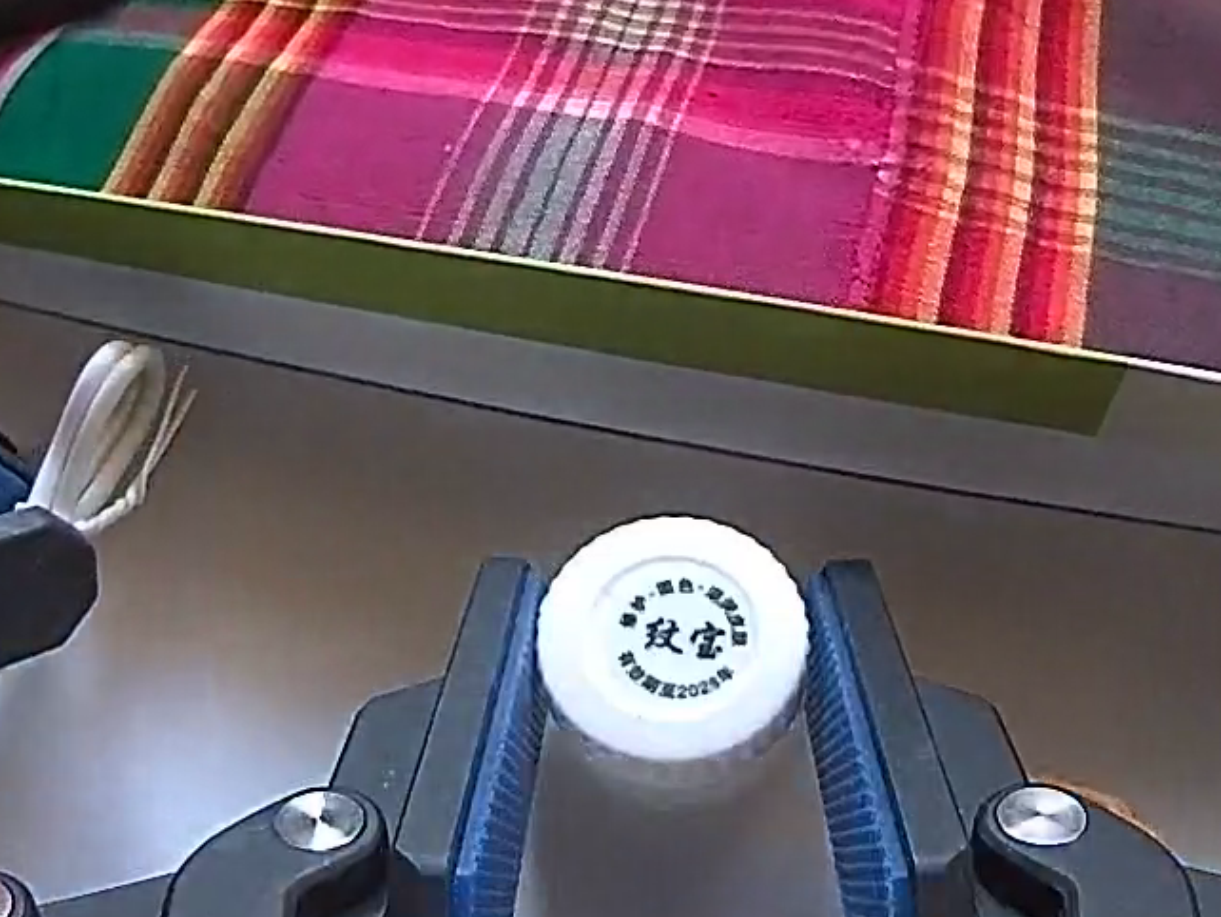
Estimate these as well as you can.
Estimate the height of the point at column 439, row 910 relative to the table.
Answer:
Measured up from the table, the point at column 439, row 910 is at 5.3 cm.
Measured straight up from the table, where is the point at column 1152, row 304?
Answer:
Measured up from the table, the point at column 1152, row 304 is at 0.0 cm.
